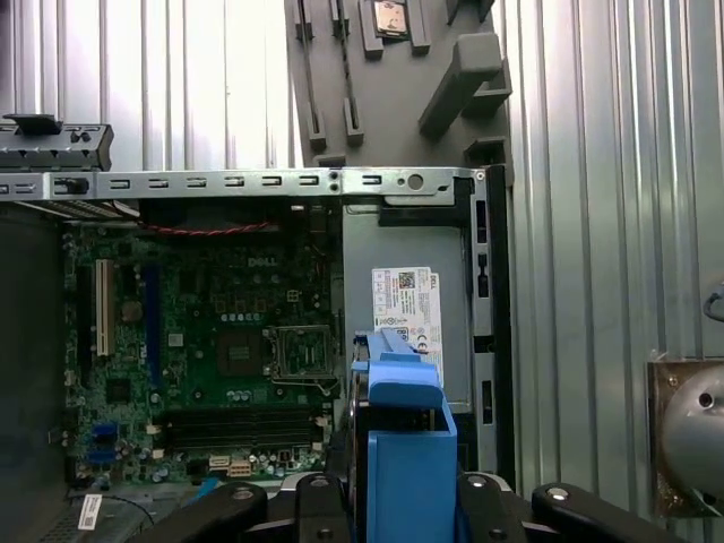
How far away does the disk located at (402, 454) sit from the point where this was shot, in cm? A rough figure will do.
~11 centimeters
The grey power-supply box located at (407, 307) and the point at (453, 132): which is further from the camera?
the point at (453, 132)
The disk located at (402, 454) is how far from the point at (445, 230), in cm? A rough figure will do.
~20 centimeters
